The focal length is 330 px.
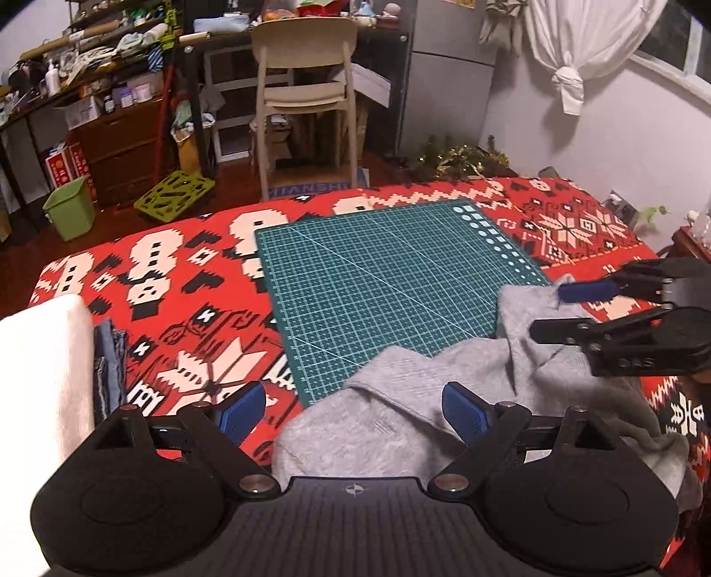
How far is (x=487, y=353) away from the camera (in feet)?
0.73

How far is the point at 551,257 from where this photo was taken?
36.8 cm

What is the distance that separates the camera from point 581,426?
0.08 m

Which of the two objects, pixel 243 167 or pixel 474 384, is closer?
pixel 474 384

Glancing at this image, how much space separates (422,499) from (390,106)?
5.521ft

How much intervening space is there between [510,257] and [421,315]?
6.06 inches

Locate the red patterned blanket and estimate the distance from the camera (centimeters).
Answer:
(187, 310), 27.8 centimeters

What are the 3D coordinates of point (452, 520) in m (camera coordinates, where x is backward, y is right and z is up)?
(-0.049, 0.017, -0.038)

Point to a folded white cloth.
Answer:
[39, 378]

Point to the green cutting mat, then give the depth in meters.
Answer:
[377, 274], 0.322 meters

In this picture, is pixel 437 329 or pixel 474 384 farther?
pixel 437 329

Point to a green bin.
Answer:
(71,208)

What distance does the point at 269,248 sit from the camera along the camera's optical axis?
0.34 meters

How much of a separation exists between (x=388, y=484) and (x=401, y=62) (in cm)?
162.9

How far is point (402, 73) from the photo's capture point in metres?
1.21

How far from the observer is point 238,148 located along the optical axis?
1.55 metres

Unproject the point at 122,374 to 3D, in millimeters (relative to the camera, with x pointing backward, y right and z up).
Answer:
(-222, -194, -53)

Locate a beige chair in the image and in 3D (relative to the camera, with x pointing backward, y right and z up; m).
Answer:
(307,88), at (-1.063, -0.188, 0.858)

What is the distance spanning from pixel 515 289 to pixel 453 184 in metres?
0.26

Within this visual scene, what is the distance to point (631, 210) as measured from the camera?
0.92 metres

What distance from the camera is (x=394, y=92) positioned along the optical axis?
1318mm

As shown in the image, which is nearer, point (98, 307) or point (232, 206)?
point (98, 307)

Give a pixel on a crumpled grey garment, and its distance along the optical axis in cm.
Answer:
(400, 426), 18.0 cm
